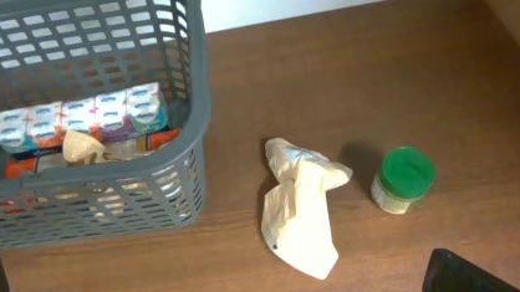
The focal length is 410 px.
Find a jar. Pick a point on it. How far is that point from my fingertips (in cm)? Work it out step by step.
Where the fingertips would meet: pixel (218, 271), depth ≈ 9.5 cm
Jar: pixel (406, 174), depth ≈ 52.4 cm
Forward = object depth − fingertip depth = 52.4 − 9.5 = 42.9 cm
Right of the fingertips ≈ 24.4 cm
Down from the fingertips ≈ 3.2 cm
Straight-line distance = √(forward² + right² + down²) = √(42.9² + 24.4² + 3.2²) = 49.5 cm
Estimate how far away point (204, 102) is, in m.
0.386
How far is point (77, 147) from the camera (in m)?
0.557
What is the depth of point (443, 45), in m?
0.741
